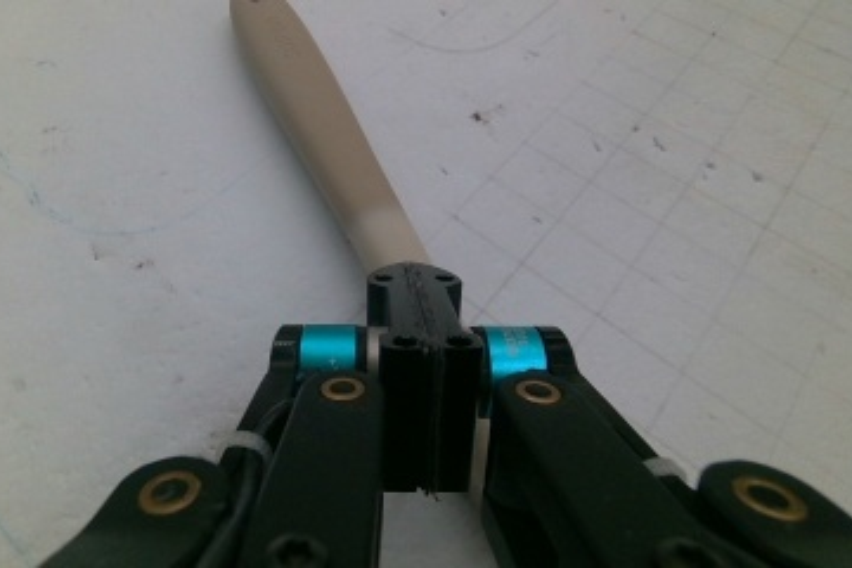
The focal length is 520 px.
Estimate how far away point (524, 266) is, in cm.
14.2
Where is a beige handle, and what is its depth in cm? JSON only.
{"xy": [294, 76], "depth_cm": 16.3}
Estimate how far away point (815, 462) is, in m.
0.117
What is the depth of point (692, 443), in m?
0.119
